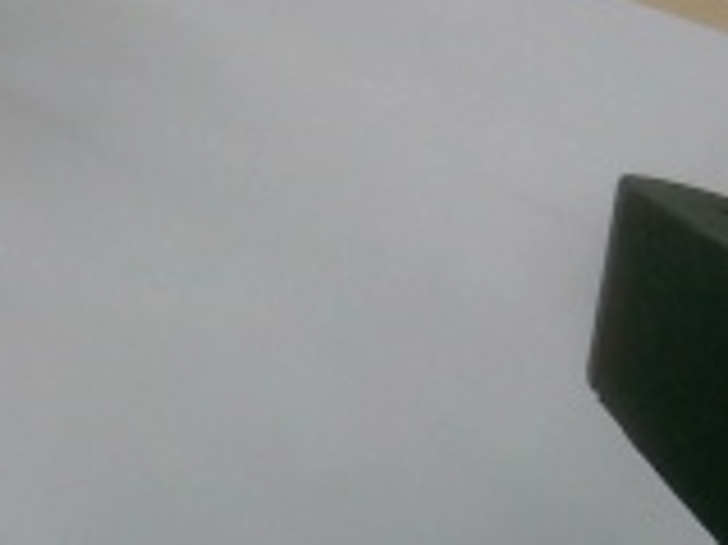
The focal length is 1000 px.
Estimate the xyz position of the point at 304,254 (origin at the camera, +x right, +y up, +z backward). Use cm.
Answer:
(-1.9, 0.6, -30.3)

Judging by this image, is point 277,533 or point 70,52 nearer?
point 277,533

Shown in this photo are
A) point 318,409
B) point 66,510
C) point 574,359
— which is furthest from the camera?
point 574,359

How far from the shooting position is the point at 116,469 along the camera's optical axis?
23.4cm

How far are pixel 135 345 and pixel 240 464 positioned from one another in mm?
46

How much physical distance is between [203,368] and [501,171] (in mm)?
136

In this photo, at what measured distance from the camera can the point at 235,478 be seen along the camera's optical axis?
238 millimetres

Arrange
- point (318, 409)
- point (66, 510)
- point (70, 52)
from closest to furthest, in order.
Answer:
point (66, 510) → point (318, 409) → point (70, 52)

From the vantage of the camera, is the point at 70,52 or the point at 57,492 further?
the point at 70,52

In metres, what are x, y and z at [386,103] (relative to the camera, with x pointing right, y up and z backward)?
(0.008, 0.063, -0.375)

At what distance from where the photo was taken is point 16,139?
32.7 centimetres

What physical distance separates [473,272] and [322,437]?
80 millimetres

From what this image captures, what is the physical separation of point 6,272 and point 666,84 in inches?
10.30

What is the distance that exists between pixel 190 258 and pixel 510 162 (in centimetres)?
12.2

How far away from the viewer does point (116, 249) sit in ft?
0.958

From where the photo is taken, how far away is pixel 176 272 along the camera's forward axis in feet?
0.944

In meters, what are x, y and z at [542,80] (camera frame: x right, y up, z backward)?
(0.067, 0.075, -0.402)

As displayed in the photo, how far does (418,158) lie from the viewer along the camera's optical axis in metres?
0.349

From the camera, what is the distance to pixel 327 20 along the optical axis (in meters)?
0.422

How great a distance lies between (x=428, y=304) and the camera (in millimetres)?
293

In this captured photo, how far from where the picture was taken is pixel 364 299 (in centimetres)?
29.1

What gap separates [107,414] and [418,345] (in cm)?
8.6
